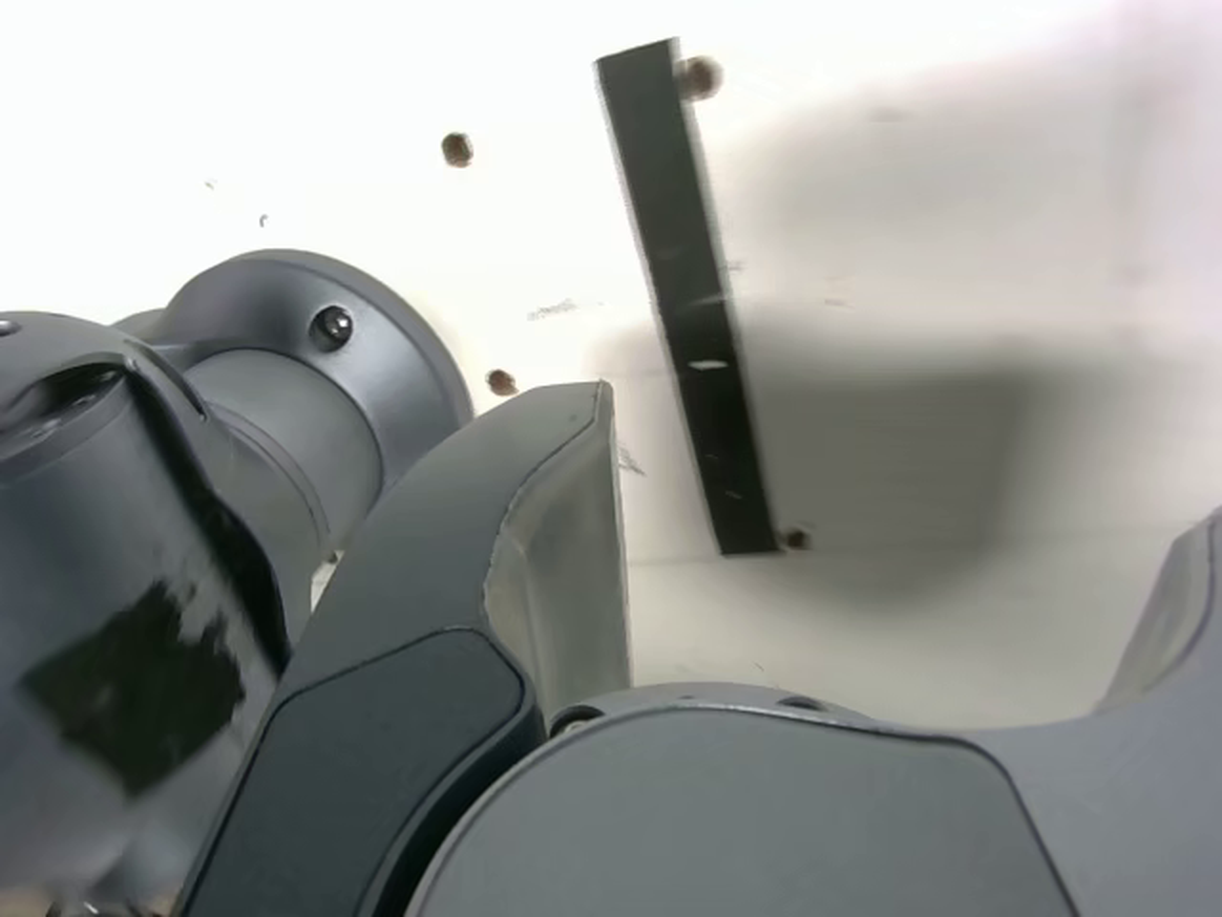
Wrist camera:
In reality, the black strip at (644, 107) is 19 millimeters wide.
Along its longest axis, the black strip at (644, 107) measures 148 millimeters.
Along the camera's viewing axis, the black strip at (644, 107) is 176 millimeters out.
